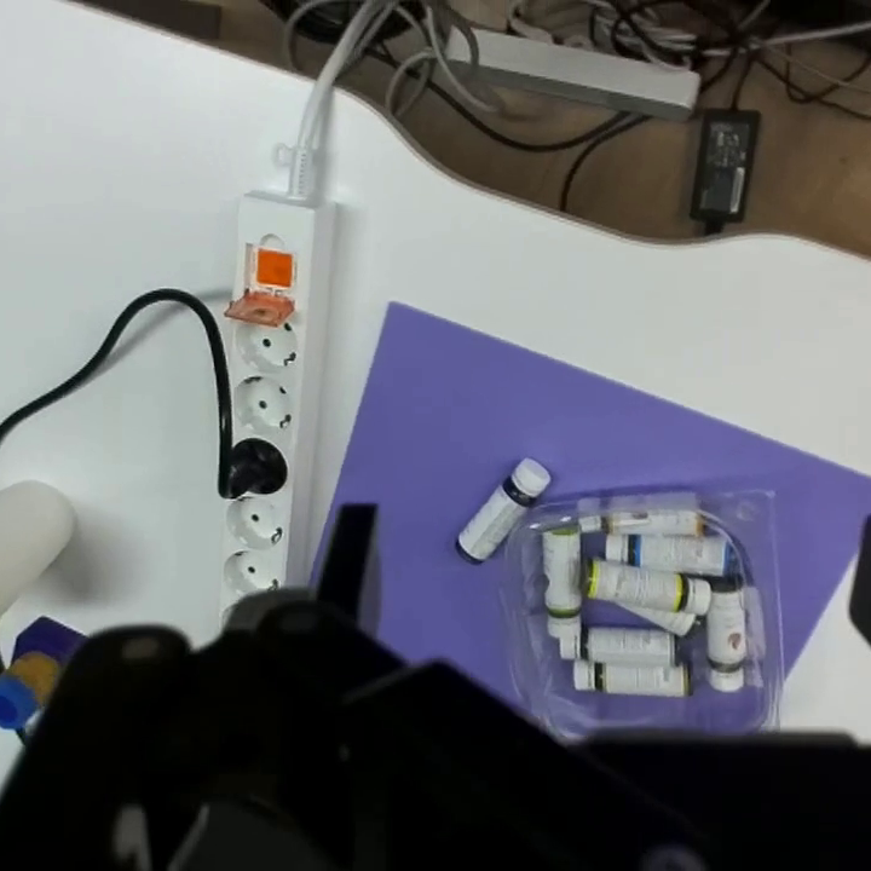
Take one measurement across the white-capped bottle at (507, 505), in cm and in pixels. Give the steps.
True size: about 7.9 cm
Opposite edges: (465, 557), (540, 465)
Size in the image = sqrt((540 - 465)^2 + (557 - 465)^2) = 119 px
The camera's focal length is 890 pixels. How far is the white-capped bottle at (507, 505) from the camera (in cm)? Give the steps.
Distance = focal length * true size / size in the image = 890 * 7.9 / 119 = 59.1 cm
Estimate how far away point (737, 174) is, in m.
1.16
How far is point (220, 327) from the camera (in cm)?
58.4
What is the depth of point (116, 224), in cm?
57.2
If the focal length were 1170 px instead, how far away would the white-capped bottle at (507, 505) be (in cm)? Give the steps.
Distance = focal length * true size / size in the image = 1170 * 7.9 / 119 = 77.7 cm
